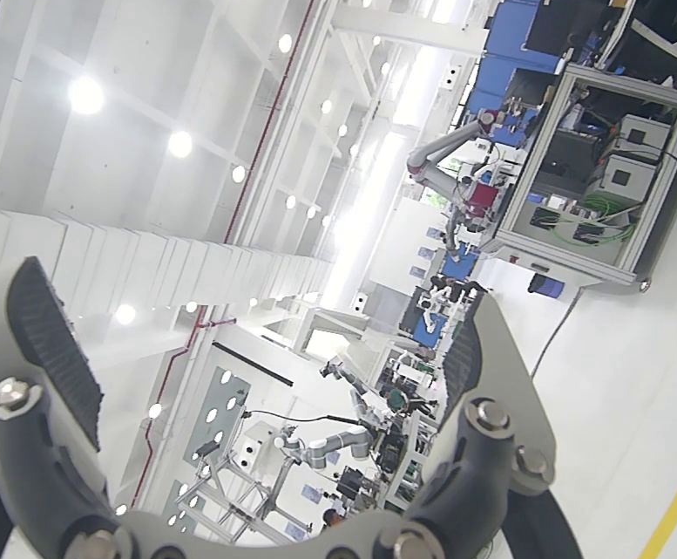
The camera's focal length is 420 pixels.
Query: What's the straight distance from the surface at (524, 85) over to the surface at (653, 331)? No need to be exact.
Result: 7 ft
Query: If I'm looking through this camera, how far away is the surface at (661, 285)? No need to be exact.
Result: 9 ft
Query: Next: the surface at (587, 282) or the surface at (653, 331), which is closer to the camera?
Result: the surface at (653, 331)
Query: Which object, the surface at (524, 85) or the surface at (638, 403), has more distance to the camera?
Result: the surface at (524, 85)
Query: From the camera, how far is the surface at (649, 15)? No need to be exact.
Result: 9 ft
